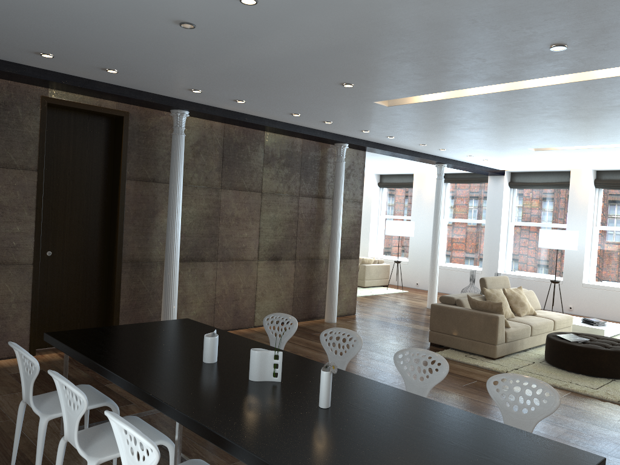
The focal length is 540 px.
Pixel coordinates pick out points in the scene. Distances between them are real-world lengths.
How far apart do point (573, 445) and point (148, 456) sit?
140 inches

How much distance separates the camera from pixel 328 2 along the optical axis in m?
3.26

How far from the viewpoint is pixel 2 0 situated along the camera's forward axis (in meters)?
3.55

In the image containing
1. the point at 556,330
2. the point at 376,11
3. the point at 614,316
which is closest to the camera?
the point at 376,11

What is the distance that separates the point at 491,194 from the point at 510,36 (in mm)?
9241

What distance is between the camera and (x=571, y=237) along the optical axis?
1013cm

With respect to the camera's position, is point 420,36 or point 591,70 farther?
point 591,70

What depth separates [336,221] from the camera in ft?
28.4

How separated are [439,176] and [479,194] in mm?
2809

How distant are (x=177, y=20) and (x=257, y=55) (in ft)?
2.81

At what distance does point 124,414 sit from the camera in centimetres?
436

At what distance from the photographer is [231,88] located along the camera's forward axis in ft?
18.7

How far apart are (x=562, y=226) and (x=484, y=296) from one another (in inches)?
192

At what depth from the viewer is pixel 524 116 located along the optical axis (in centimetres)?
621

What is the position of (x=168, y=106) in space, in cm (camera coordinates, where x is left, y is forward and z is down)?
(168, 638, -149)

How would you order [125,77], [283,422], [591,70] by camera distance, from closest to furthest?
[283,422] < [591,70] < [125,77]

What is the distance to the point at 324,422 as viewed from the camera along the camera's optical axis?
99.3 inches

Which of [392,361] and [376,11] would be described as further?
[392,361]

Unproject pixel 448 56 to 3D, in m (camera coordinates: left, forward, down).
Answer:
(-1.07, 4.17, -1.37)

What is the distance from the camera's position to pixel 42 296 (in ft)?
20.0

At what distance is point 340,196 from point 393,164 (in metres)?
3.96

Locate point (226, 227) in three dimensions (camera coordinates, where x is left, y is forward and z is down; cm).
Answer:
(116, 750, -6)

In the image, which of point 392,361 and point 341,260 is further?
point 341,260
